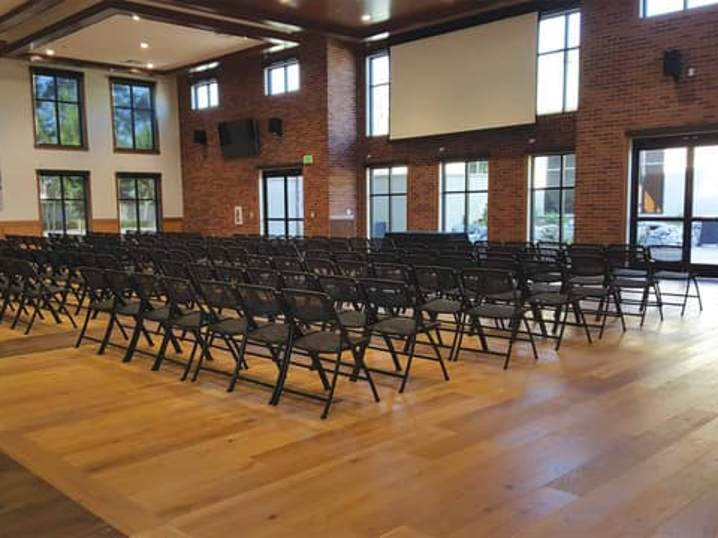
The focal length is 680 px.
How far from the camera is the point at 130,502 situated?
2824 millimetres

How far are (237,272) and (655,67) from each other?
8.00 metres

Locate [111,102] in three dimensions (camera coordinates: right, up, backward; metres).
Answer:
(-6.44, 4.34, -17.31)

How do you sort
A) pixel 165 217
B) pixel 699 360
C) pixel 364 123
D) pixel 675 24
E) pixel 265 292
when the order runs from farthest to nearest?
pixel 165 217 → pixel 364 123 → pixel 675 24 → pixel 699 360 → pixel 265 292

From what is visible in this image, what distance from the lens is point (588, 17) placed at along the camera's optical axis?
1106cm

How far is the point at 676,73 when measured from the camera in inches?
401

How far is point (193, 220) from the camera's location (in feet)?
60.3

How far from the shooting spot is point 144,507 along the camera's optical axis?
278cm

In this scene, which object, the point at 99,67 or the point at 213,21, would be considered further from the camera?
the point at 99,67

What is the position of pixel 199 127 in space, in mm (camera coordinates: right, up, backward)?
(-4234, 3755, -17816)

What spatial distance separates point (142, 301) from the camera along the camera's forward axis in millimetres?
5285

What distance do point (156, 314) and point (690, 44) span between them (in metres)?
8.81

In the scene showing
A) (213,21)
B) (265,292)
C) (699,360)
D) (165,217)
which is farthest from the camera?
(165,217)

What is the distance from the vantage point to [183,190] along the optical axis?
18.7m

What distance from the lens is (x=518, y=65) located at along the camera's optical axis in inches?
480

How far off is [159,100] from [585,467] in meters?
17.2

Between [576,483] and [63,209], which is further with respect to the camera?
[63,209]

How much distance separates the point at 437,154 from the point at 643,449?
1074cm

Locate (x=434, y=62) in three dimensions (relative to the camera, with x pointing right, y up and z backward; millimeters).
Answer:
(1464, 4041, -13349)

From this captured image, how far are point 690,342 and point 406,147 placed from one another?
354 inches

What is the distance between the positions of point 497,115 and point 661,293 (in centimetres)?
522

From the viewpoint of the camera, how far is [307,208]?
49.6ft

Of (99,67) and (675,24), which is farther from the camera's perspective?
(99,67)
